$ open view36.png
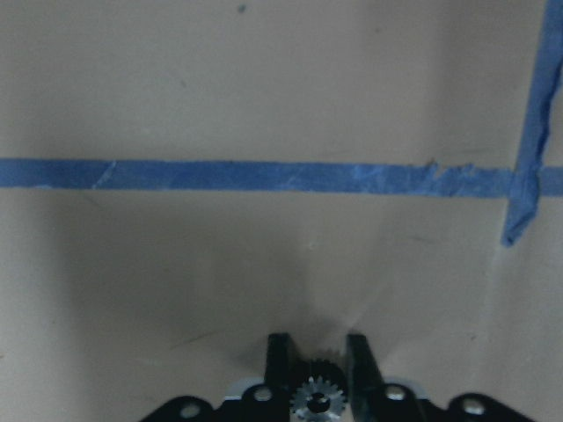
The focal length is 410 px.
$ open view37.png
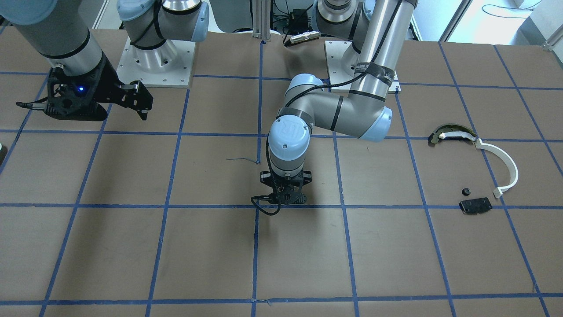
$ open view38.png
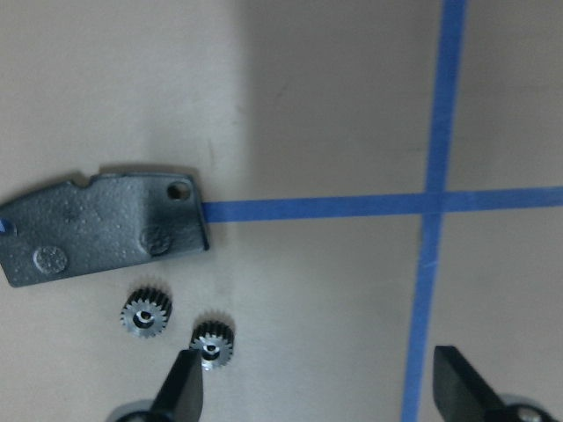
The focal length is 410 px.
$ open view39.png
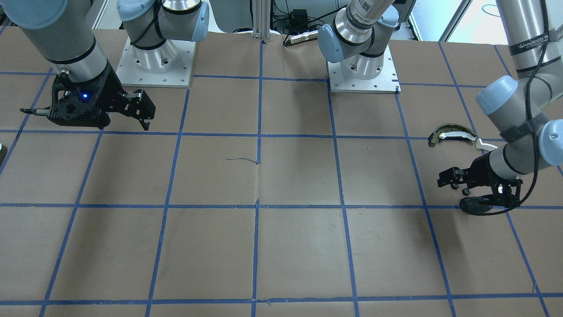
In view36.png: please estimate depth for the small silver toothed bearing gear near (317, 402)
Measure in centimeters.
That's 15.0 cm.
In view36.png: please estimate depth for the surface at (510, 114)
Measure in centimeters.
That's 12.7 cm.
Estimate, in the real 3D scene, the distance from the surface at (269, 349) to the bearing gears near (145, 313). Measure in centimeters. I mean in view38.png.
About 6.4 cm, straight-line.
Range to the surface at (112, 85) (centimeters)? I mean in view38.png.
About 16.3 cm from the camera.
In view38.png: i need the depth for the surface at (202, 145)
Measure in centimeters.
The surface at (202, 145) sits about 17.4 cm away.
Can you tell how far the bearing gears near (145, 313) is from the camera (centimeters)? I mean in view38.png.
Roughly 19.2 cm.
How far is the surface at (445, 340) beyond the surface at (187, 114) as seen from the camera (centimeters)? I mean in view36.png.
2.2 cm.
